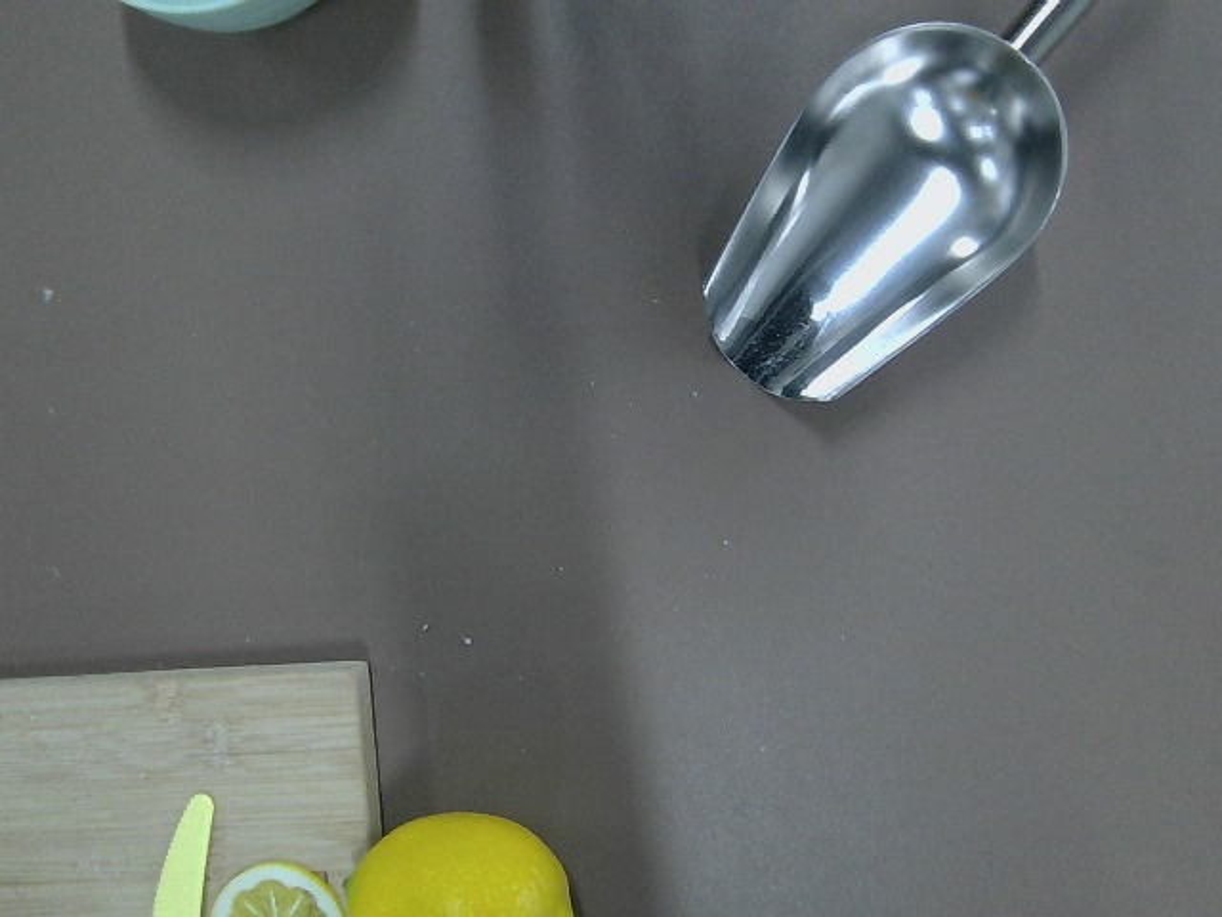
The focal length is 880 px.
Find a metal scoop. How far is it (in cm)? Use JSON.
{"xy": [890, 211], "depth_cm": 33.9}
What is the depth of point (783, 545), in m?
0.369
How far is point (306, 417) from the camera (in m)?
0.390
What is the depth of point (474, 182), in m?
0.382
